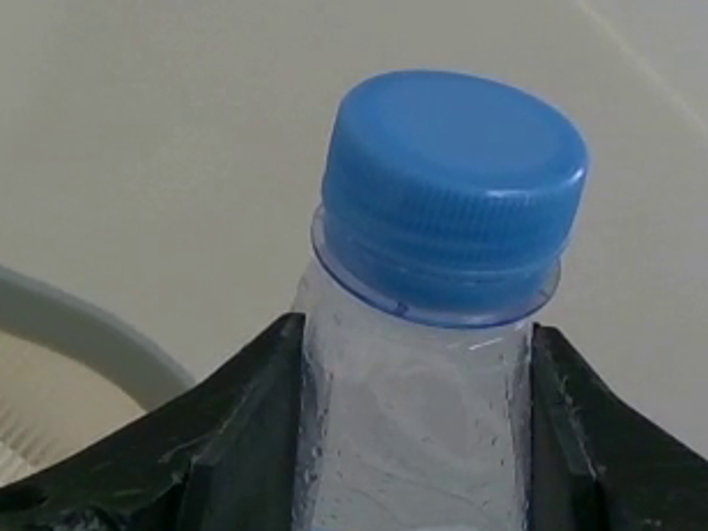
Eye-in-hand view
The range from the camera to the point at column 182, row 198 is 27.0 inches.
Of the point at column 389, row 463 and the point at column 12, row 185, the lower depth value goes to the point at column 389, row 463.
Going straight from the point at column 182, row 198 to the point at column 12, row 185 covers 5.2 inches.
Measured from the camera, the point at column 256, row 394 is 4.4 inches away.
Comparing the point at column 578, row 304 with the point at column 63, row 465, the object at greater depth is the point at column 578, row 304.
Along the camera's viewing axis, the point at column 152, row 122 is 26.5 inches out.
